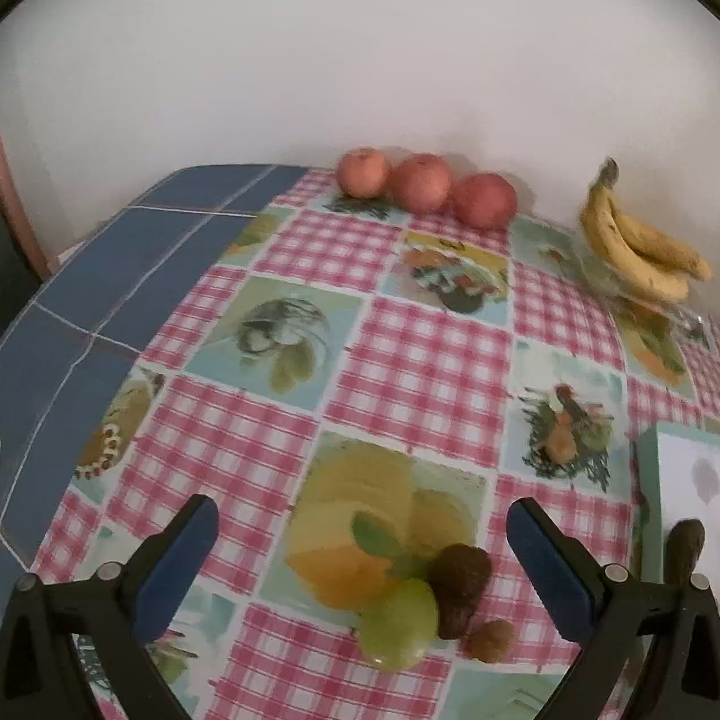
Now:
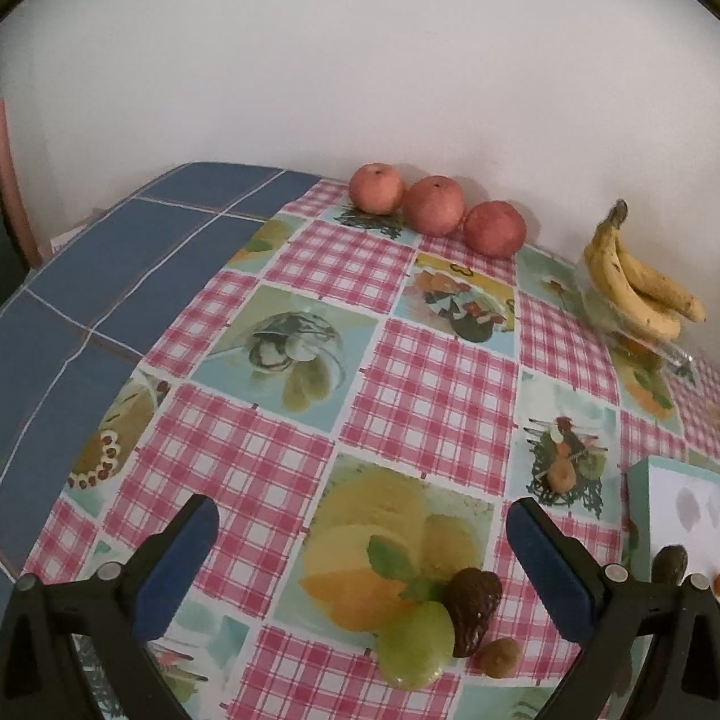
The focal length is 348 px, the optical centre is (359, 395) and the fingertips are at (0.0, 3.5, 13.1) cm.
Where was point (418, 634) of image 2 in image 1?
[400, 613]
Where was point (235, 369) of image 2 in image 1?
[224, 357]
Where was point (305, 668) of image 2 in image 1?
[290, 647]
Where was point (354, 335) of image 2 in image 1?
[340, 315]
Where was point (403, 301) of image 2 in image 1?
[390, 279]
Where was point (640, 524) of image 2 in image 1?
[650, 498]
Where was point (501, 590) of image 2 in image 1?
[492, 568]
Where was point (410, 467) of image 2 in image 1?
[396, 442]
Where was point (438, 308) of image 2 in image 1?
[426, 282]
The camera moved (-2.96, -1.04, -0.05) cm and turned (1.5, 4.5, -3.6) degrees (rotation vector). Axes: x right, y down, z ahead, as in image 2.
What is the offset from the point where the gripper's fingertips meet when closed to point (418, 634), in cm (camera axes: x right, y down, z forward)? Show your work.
In image 1: (400, 613)
Lens distortion: too large to triangulate
Estimated depth ≈ 14.4 cm
Right of the camera ≈ 3.0 cm
Down from the camera ≈ 12.1 cm
From the fingertips = (right, down, depth) − fingertips = (3.0, 12.1, 14.4) − (0.0, 3.5, 13.1) = (3.0, 8.6, 1.3) cm
Between the fingers? no
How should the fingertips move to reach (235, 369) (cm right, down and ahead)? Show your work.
In image 1: (224, 357)
Lens distortion: small
Without the rotation = (224, 357) rotated by (-1.5, -4.5, 3.6) degrees = (194, 356)
Parallax in x = 194 − 235 = -41 px
Pixels from centre = 194 − 359 = -165 px
Depth = (focal length × move right − pixels from centre × move ahead) / parallax = (348 × (-2.96) − (-165) × (-0.05)) / (-41) = (-1030.08 − 8.25) / (-41) = -1038.33 / (-41) = 25.3 cm
Right of the camera ≈ -9.5 cm
Down from the camera ≈ -2.0 cm
From the fingertips = (right, down, depth) − fingertips = (-9.5, -2.0, 25.3) − (0.0, 3.5, 13.1) = (-9.5, -5.5, 12.2) cm
Between the fingers? no
